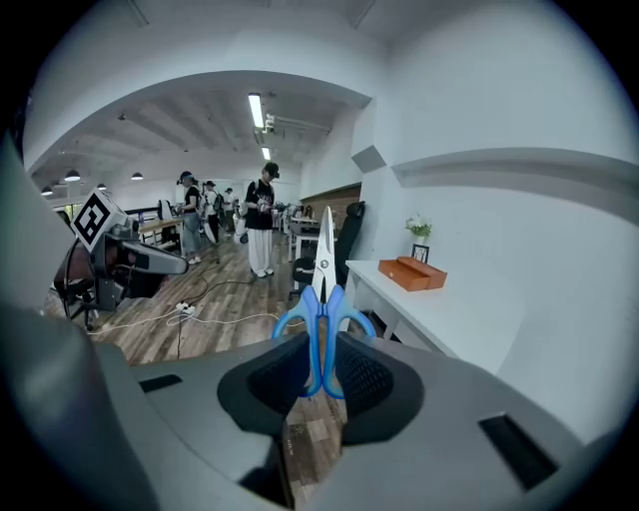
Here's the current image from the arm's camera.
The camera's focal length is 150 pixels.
- Estimate how far from the lens the spot at (292, 163) is. I need it in m. Just the number.
= 4.91
- Compared with the spot at (268, 206), is the spot at (218, 271) closer to the camera?
= No
- Determine whether the spot at (341, 245) is positioned farther from the camera than the spot at (235, 247).
= No
- Determine the distance from the spot at (292, 163) to the spot at (269, 242). I need it in m. Just the number.
= 4.17
- quick check: the spot at (232, 315) or the spot at (269, 242) closer to cam?
= spot at (232, 315)
